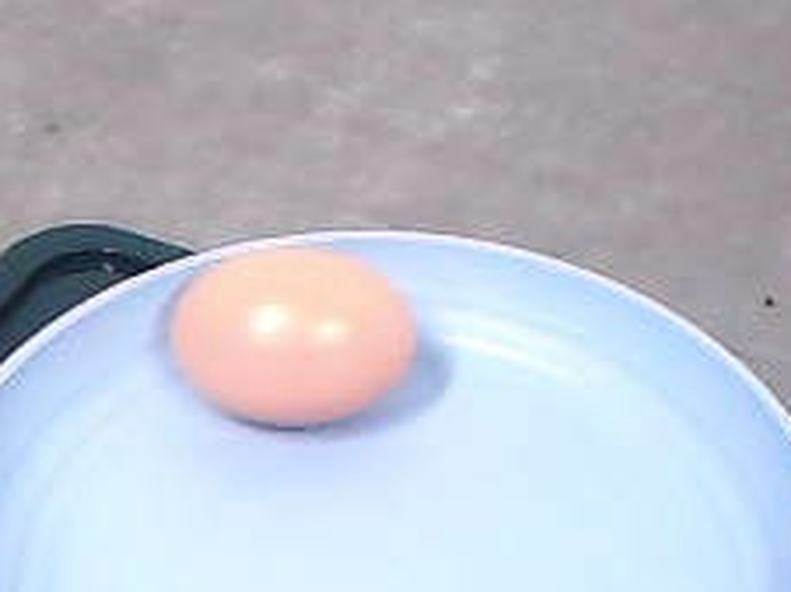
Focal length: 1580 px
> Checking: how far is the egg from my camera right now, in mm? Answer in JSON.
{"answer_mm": 362}
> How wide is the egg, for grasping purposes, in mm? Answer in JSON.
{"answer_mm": 57}
